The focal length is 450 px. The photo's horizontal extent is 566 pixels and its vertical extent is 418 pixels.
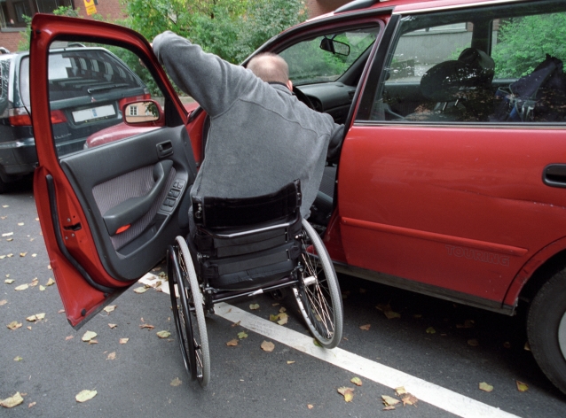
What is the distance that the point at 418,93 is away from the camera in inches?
93.4

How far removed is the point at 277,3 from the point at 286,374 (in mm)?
7649

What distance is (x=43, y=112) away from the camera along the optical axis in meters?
2.00

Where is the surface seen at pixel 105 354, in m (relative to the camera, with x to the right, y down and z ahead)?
(-1.08, 0.89, 2.76)

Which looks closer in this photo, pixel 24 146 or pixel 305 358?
pixel 305 358

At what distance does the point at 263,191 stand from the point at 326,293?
2.68 ft

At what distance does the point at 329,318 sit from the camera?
2605 mm

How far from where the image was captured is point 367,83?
240 centimetres

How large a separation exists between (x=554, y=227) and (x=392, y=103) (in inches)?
38.7

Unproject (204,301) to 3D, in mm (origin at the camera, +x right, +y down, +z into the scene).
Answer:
(-421, 497, 2430)

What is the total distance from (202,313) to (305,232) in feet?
2.32

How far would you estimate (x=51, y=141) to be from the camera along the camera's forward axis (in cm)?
203

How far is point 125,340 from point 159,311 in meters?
0.37

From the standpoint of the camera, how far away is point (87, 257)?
2229mm

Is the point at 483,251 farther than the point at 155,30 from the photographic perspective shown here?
No

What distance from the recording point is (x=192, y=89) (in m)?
1.98

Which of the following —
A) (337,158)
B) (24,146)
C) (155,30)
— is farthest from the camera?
(155,30)

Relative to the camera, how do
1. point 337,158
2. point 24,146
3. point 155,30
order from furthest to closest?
point 155,30 → point 24,146 → point 337,158

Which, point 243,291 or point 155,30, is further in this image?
point 155,30

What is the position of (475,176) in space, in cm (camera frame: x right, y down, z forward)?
(86, -14, 201)

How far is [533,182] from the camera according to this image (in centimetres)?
188

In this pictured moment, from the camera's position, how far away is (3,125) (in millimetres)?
5195

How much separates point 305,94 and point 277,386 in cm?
220
